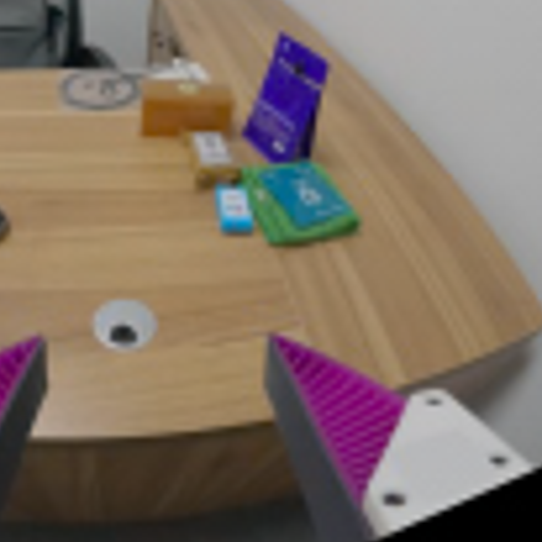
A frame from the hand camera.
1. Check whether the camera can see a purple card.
yes
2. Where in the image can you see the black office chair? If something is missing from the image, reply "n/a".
(13,2)
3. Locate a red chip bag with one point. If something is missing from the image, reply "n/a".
n/a
